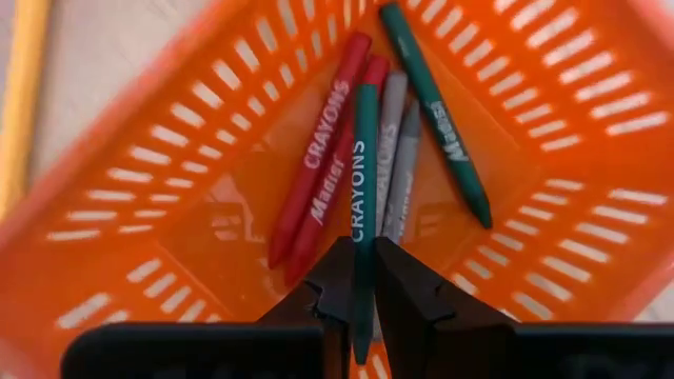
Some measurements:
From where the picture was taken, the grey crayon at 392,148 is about 12 cm away.
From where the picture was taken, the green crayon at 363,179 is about 11 cm away.
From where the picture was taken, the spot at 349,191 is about 13 cm away.
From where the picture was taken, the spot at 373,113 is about 11 cm away.
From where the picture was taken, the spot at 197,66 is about 8 cm away.
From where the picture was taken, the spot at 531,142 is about 13 cm away.
